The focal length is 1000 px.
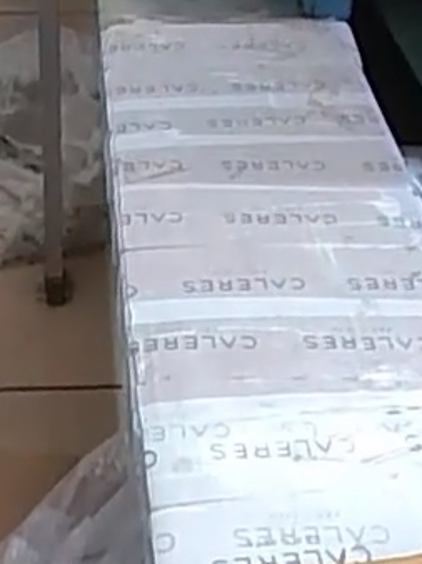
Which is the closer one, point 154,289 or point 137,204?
point 154,289

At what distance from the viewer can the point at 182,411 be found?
499 millimetres

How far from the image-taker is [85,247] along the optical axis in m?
1.821

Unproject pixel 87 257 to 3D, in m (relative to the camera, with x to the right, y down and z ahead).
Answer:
(-0.227, -0.045, 1.827)

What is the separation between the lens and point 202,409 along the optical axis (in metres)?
0.501

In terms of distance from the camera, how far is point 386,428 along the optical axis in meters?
0.505

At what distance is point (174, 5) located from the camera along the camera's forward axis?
83.8 cm

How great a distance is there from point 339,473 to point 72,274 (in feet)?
4.527

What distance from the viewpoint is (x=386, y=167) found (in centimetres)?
67.5

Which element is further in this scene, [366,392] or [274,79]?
[274,79]

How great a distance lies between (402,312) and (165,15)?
0.368 metres

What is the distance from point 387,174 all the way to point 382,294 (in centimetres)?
12.2

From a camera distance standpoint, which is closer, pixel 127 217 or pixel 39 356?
pixel 127 217

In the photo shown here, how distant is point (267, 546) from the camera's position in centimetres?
44.7

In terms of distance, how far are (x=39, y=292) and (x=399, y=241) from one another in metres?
1.218

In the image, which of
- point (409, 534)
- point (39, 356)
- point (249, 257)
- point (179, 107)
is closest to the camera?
point (409, 534)

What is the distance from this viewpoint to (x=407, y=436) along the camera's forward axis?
0.504 meters

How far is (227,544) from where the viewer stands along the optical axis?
44.6cm

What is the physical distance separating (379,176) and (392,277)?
0.104m

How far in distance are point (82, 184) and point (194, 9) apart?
37.03 inches

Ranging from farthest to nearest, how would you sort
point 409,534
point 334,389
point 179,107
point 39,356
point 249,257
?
1. point 39,356
2. point 179,107
3. point 249,257
4. point 334,389
5. point 409,534

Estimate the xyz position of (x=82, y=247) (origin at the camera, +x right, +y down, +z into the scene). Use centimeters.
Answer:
(-23.6, -6.3, 182.1)

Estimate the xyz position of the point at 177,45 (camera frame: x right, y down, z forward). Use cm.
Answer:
(-2.6, -18.4, 76.8)
